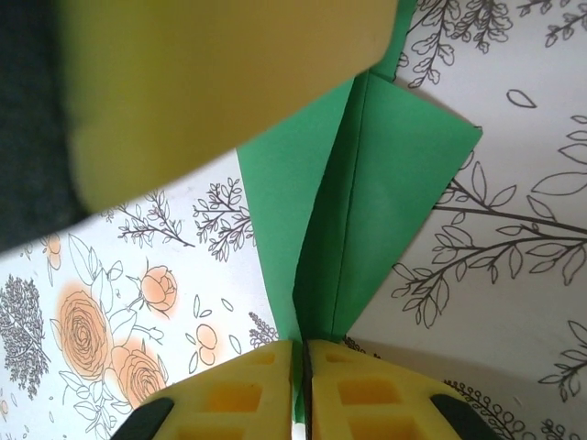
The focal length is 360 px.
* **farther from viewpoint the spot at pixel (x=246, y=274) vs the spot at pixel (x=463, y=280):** The spot at pixel (x=246, y=274)
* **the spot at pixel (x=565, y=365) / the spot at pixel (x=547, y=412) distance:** 1.0 centimeters
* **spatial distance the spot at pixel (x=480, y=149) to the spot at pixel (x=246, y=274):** 6.9 centimeters
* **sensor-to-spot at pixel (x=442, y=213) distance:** 7.7 centimeters
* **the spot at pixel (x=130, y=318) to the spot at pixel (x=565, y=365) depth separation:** 6.8 centimeters
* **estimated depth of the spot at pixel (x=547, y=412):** 6.9 centimeters
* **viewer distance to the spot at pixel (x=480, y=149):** 7.3 centimeters
